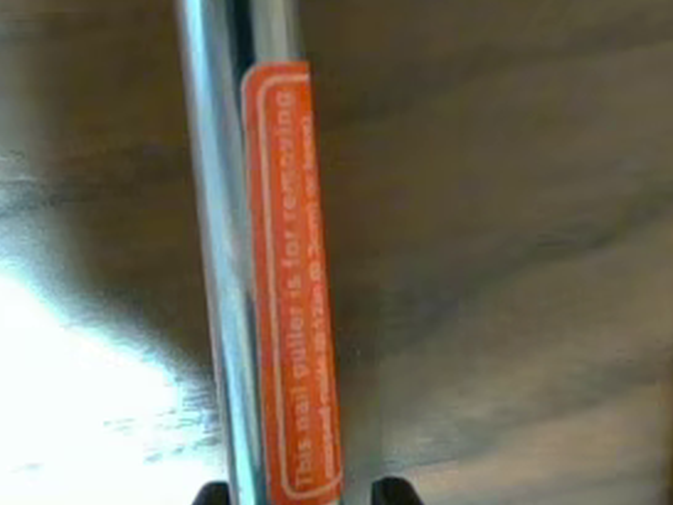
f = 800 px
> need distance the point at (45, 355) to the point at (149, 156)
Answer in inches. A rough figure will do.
1 in
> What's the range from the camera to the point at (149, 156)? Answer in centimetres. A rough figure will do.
9 cm
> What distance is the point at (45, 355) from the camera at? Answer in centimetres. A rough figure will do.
10 cm
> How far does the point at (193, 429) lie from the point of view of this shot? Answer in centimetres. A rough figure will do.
11 cm
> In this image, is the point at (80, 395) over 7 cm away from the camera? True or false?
True
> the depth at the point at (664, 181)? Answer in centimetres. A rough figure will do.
10 cm
